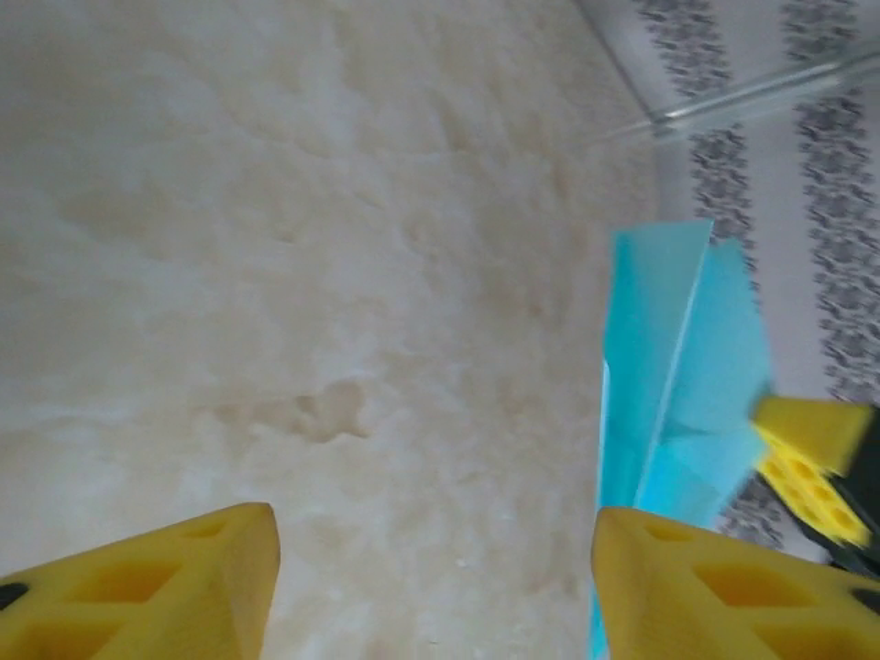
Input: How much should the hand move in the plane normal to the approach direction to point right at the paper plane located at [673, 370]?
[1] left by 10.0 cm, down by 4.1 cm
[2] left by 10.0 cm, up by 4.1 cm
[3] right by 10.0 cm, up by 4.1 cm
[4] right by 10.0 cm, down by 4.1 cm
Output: 4
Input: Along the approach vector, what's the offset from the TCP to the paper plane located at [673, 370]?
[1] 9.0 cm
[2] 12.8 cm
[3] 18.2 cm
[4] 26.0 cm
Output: 2
